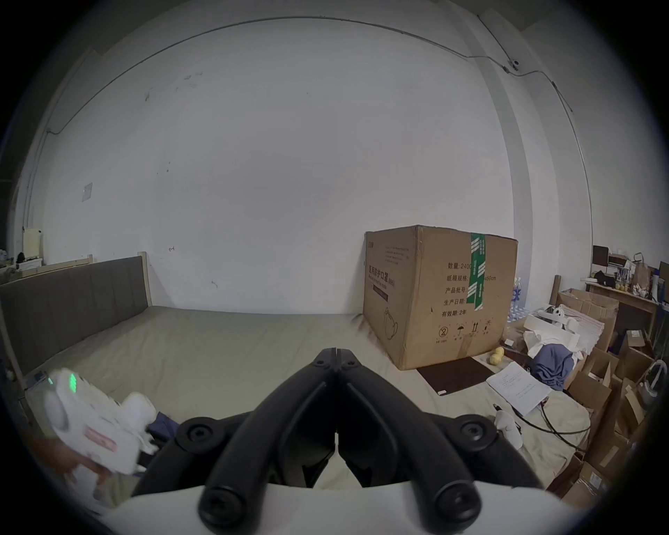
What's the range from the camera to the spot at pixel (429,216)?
Roughly 119.2 cm.
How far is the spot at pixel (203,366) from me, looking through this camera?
Roughly 53.5 cm.
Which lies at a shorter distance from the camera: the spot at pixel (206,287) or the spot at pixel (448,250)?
The spot at pixel (448,250).
